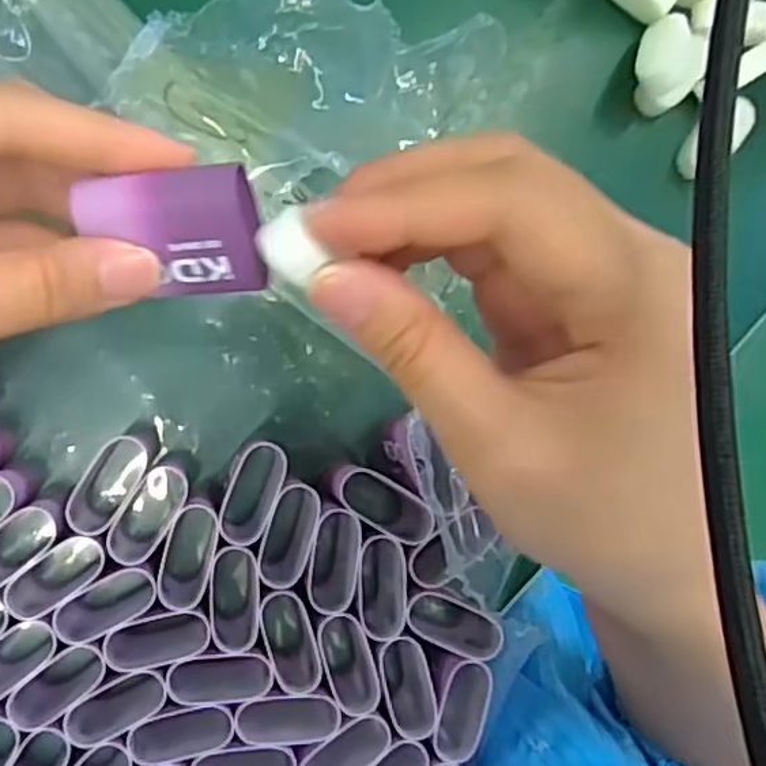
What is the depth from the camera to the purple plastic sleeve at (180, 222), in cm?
19.2
